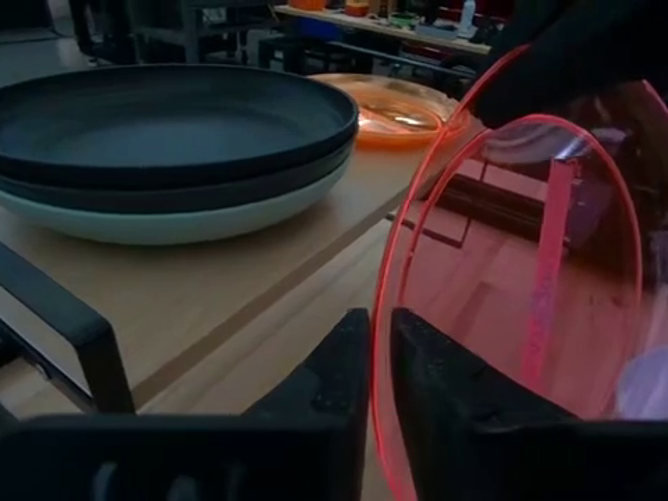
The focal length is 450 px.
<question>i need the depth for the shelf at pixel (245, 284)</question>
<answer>approximately 19.3 centimetres</answer>
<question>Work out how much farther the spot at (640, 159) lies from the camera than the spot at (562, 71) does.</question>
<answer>approximately 4.8 centimetres</answer>
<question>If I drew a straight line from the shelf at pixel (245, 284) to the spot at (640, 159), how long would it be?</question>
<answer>approximately 16.1 centimetres</answer>
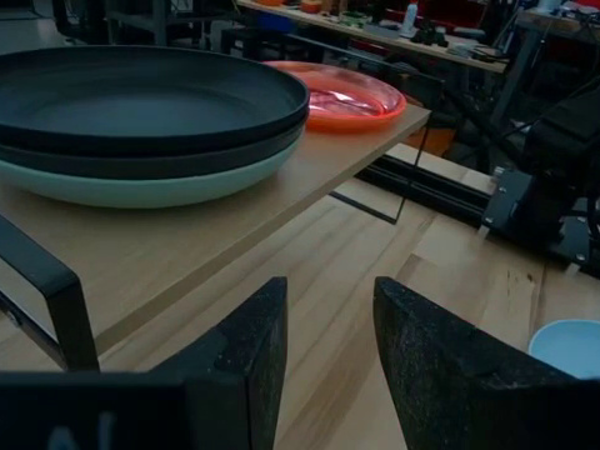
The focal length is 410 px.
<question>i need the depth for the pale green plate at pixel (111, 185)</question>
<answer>approximately 17.1 centimetres</answer>
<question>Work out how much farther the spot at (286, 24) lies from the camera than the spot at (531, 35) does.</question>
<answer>approximately 79.7 centimetres</answer>
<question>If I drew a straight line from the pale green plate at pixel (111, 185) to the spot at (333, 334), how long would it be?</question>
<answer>approximately 24.0 centimetres</answer>
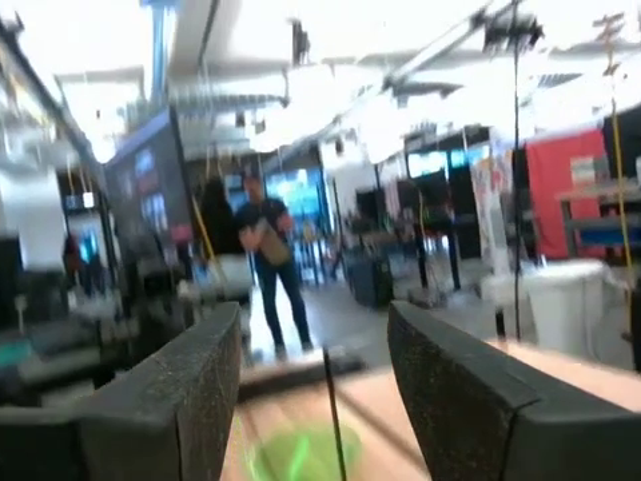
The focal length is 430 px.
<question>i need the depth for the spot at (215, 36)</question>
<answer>approximately 400.0 centimetres</answer>
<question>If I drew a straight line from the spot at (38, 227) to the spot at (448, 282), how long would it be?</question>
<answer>approximately 463.0 centimetres</answer>
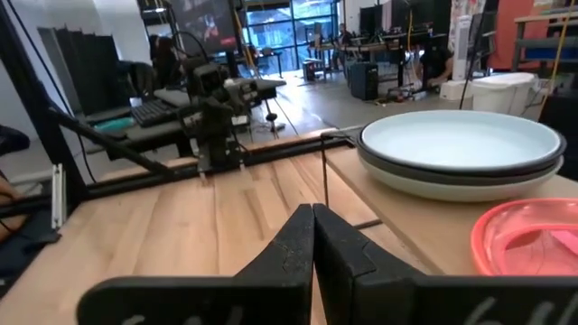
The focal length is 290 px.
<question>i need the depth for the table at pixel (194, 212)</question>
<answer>approximately 61.0 centimetres</answer>
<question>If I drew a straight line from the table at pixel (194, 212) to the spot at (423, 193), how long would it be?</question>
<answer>approximately 47.2 centimetres</answer>
